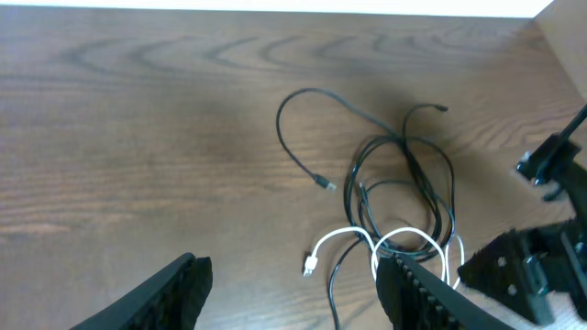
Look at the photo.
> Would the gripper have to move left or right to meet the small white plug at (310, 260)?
Going by the photo, right.
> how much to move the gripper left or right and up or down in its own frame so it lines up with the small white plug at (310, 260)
Go 20 mm to the right and 227 mm down.
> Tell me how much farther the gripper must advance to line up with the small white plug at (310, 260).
241 mm or so.
